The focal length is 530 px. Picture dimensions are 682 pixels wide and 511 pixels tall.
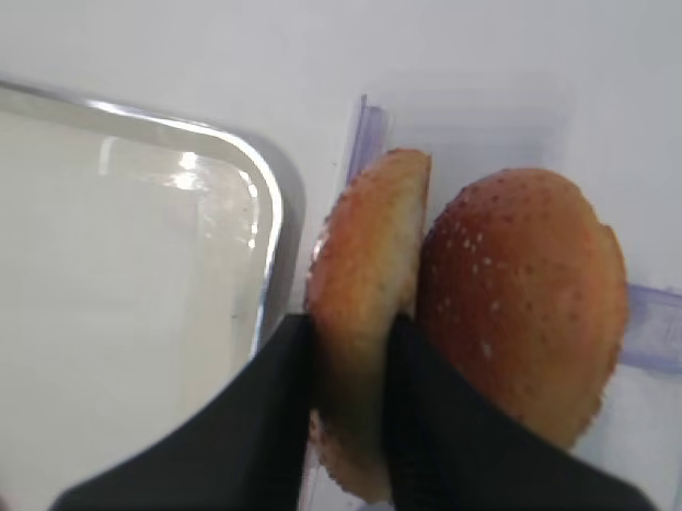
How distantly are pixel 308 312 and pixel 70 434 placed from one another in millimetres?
156

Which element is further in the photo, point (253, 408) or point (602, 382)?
point (602, 382)

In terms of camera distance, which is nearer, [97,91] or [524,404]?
[524,404]

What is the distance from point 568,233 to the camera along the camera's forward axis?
0.133m

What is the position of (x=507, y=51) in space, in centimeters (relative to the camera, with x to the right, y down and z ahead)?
(6.3, -7.8, 20.2)

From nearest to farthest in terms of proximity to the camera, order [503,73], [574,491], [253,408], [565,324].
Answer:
[574,491], [253,408], [565,324], [503,73]

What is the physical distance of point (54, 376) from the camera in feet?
0.721

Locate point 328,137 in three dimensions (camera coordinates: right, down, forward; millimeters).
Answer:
(-5, -47, 212)

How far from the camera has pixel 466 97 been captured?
0.209m

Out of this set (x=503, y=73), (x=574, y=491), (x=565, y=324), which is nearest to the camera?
(x=574, y=491)

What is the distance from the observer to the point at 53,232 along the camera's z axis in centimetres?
21.0

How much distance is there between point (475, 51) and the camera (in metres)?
0.205

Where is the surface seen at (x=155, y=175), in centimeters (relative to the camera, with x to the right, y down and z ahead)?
(-7.1, -3.1, 20.6)

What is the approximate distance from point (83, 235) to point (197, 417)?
15.8 cm

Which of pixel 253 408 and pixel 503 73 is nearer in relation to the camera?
pixel 253 408

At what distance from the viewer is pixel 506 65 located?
0.203 metres

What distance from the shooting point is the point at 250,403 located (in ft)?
0.267

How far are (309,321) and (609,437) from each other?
0.577 feet

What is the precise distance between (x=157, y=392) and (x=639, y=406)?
0.655 ft

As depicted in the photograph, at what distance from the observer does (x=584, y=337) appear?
12.9 centimetres

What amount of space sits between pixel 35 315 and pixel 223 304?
7.4 cm

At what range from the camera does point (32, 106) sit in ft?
0.640

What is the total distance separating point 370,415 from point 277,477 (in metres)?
0.048
